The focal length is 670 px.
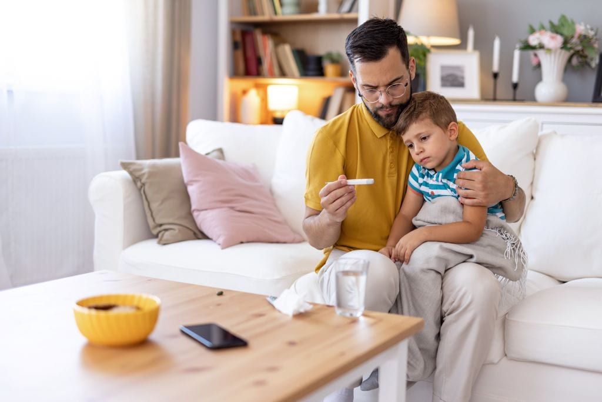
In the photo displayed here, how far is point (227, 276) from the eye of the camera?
7.09ft

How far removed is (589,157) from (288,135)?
3.70 feet

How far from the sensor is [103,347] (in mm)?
1110

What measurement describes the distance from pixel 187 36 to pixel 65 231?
134 centimetres

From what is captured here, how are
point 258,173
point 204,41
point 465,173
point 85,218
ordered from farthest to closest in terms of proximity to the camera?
point 204,41
point 85,218
point 258,173
point 465,173

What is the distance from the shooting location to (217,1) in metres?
4.26

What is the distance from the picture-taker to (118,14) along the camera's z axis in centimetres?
337

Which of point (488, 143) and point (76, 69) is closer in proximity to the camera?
point (488, 143)

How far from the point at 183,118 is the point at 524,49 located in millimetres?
1900

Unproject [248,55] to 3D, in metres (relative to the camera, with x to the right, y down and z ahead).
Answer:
(-0.32, -0.91, 4.20)

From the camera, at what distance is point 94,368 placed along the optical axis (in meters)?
1.02

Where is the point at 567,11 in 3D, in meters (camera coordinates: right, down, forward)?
(1.48, -1.05, 3.76)

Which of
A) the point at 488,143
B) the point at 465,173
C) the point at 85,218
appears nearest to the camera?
the point at 465,173

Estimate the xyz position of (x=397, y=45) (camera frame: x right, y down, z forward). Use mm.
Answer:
(247, -398, 1730)

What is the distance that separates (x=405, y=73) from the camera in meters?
1.74

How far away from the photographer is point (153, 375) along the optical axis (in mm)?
989

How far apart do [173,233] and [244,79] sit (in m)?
2.12

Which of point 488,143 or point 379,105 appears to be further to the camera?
point 488,143

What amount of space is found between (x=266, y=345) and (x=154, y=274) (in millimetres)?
1264

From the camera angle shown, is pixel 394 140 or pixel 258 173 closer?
pixel 394 140

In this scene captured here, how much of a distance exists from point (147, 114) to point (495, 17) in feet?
6.81

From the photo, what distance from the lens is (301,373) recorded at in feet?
3.29

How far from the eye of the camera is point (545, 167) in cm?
224
